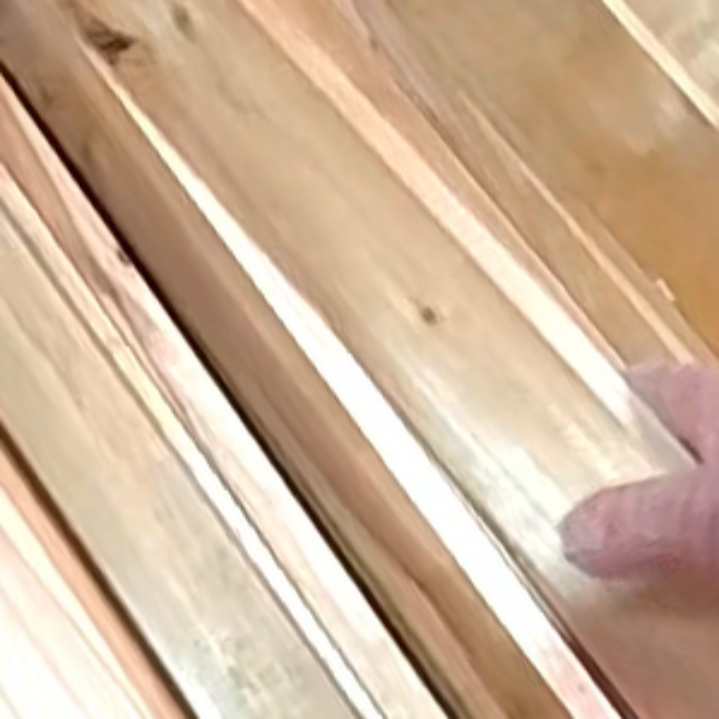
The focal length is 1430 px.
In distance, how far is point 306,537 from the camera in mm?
578

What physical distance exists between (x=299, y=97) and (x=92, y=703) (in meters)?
0.22

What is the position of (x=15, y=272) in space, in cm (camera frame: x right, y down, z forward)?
(-13.6, -3.5, 58.3)

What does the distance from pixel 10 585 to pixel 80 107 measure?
9.66 inches

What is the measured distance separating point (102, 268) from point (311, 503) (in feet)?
0.44

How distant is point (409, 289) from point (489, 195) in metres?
0.11

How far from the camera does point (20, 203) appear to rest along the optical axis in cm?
60.8

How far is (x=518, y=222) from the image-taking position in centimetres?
60.3

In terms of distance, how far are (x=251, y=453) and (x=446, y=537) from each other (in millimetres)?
86

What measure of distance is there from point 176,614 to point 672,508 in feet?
0.65

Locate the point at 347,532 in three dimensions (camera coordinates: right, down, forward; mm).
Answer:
(-5, 74, 620)

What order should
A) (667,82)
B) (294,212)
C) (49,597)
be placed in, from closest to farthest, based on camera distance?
1. (49,597)
2. (294,212)
3. (667,82)

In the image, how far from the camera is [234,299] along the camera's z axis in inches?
24.05

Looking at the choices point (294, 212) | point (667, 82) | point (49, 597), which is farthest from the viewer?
point (667, 82)

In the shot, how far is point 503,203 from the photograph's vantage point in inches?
23.84

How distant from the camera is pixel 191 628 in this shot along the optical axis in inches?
21.44

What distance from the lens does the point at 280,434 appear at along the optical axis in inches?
24.70

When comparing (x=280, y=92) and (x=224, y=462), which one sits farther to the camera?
(x=224, y=462)

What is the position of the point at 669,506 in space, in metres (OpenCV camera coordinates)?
(0.098, 0.047, 0.451)

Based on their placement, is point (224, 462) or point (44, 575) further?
point (224, 462)

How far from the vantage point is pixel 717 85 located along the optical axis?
0.61m

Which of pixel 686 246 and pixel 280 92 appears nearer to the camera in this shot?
pixel 280 92

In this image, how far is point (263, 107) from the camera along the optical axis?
529 mm
